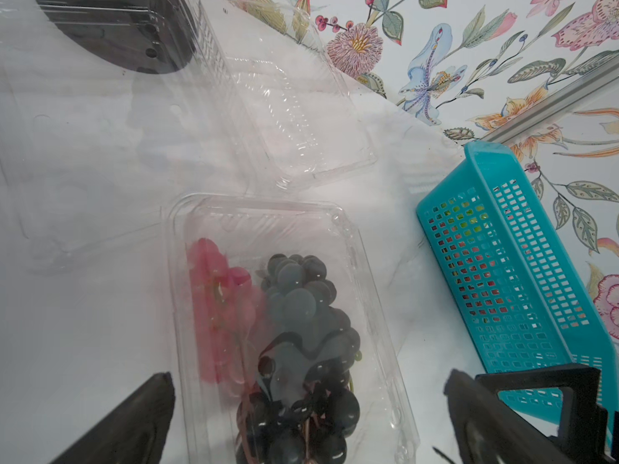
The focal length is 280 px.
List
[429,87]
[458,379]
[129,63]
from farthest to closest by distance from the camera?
1. [429,87]
2. [129,63]
3. [458,379]

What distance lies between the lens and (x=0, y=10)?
17.6 centimetres

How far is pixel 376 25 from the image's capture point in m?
0.390

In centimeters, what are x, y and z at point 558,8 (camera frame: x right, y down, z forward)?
(37.3, -31.3, 41.5)

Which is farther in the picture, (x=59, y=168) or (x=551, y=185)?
(x=551, y=185)

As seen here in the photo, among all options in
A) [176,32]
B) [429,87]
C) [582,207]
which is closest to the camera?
[176,32]

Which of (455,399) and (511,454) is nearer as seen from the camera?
(511,454)

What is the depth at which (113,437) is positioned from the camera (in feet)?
0.227

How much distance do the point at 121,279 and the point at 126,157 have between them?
0.078 m

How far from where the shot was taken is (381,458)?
0.232m

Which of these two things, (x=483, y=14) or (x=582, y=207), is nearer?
(x=483, y=14)

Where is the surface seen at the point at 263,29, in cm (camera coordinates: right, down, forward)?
(-5.6, -23.3, 34.5)

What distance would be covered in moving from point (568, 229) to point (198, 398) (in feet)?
2.437

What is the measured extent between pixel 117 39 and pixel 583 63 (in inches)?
29.90

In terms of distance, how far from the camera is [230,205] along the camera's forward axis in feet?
0.751

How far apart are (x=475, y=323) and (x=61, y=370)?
410 mm

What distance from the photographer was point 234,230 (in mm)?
222

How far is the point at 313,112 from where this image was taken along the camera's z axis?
347mm

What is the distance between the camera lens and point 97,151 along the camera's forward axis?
0.596 ft

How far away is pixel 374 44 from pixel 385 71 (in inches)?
2.25

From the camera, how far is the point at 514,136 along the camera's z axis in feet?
2.168

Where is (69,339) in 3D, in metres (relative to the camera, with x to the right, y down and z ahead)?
(-0.121, 0.051, 0.143)

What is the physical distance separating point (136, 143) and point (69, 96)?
0.147 ft
